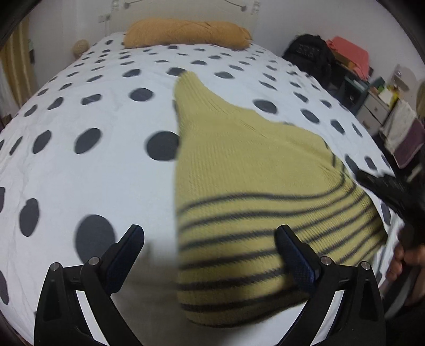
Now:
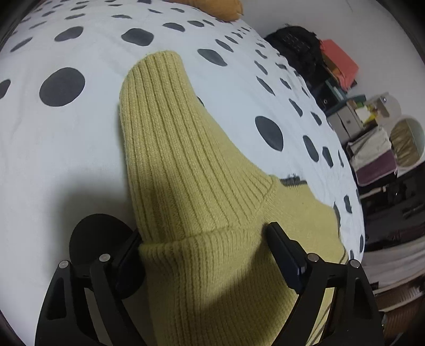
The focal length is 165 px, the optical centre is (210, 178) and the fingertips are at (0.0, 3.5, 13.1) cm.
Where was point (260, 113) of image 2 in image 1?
[256, 97]
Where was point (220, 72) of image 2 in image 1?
[230, 82]
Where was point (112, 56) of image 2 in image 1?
[163, 81]
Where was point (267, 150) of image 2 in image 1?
[260, 112]
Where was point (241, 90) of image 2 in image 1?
[244, 89]
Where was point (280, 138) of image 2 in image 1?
[274, 108]
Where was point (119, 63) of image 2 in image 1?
[168, 84]
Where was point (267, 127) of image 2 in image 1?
[263, 103]
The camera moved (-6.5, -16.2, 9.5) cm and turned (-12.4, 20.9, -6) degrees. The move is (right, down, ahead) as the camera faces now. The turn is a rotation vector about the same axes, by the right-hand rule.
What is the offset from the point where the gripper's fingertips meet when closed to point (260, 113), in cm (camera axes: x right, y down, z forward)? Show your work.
Match in image 1: (256, 97)
Lens distortion: too large to triangulate
Depth by eye ≈ 23.3 cm
Right of the camera ≈ 7.7 cm
Down from the camera ≈ -10.0 cm
From the fingertips = (right, down, depth) - fingertips = (7.7, -10.0, 23.3) - (0.0, 3.5, 13.1) = (7.7, -13.5, 10.2) cm
Is that point where the fingertips would close? no
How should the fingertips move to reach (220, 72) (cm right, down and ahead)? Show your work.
Match in image 1: (230, 82)
Lens distortion: too large to triangulate
Depth by eye ≈ 22.7 cm
Right of the camera ≈ 1.7 cm
Down from the camera ≈ -17.1 cm
From the fingertips = (right, down, depth) - fingertips = (1.7, -17.1, 22.7) - (0.0, 3.5, 13.1) = (1.7, -20.6, 9.6) cm
Is that point where the fingertips would close? no
